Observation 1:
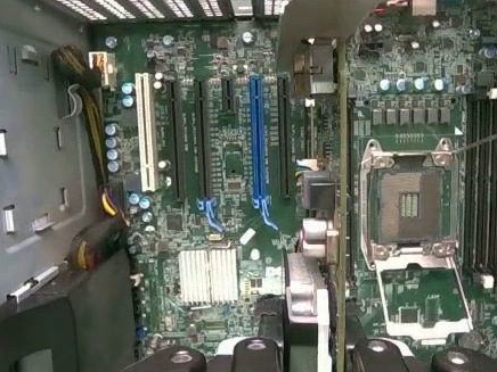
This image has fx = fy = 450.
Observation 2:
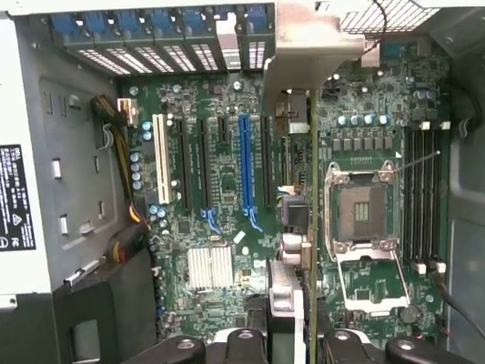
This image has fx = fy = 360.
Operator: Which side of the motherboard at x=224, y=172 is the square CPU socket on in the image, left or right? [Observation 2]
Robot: right
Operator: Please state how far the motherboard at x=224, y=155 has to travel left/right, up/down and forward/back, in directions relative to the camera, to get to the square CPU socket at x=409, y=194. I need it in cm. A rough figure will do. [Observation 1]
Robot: right 14 cm, down 3 cm and forward 1 cm
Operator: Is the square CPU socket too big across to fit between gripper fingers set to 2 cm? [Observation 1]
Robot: yes
